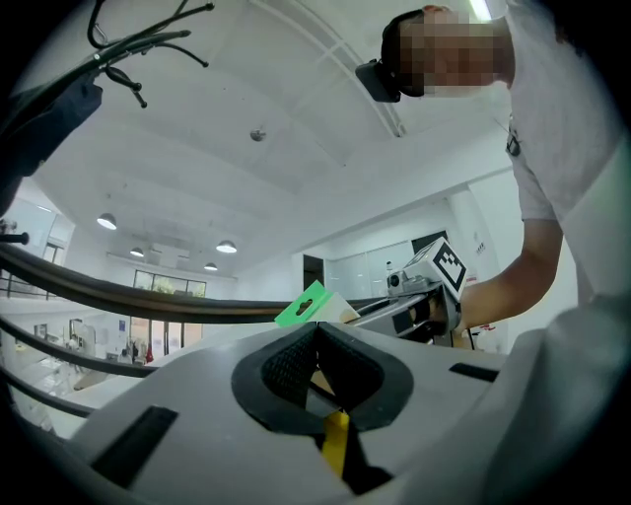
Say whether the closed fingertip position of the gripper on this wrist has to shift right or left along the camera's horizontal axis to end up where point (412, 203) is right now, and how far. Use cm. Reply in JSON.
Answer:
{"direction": "right", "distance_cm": 172.1}

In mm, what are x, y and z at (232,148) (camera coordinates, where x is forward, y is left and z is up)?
(2727, 1938, 2394)

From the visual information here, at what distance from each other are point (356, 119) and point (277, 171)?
7.389 ft

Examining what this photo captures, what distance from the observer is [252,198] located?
4.312 metres

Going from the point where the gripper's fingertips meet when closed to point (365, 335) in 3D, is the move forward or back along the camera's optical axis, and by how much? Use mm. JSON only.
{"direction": "back", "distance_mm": 23}

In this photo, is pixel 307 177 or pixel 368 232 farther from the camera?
pixel 368 232

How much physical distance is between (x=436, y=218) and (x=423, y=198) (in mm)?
2288

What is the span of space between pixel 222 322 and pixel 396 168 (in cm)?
341.0

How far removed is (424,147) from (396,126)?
67.7 centimetres

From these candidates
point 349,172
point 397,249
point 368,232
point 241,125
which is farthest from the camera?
point 368,232

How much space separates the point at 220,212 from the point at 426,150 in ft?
19.515

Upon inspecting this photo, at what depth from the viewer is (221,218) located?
15.750 ft

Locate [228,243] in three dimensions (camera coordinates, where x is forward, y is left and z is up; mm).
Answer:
(4058, 2644, 286)

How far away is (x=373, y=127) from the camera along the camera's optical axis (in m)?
2.462

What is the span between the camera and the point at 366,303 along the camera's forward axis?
1141 millimetres

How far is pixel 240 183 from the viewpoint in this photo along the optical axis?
3.715m

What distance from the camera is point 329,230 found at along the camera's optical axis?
3.476m

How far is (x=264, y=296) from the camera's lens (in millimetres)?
5549

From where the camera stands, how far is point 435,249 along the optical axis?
6.68 inches

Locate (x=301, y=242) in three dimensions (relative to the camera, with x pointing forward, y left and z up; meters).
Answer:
(4.074, 0.431, 0.292)

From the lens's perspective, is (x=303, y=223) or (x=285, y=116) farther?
(x=303, y=223)

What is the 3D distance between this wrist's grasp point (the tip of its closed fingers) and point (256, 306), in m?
0.479

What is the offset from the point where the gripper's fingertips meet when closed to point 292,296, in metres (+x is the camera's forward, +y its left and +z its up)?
(4.522, 0.793, -1.353)

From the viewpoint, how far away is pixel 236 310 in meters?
0.449

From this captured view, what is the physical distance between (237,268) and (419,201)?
7.464 metres

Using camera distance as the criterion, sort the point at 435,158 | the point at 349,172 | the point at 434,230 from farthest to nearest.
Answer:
the point at 434,230 > the point at 349,172 > the point at 435,158
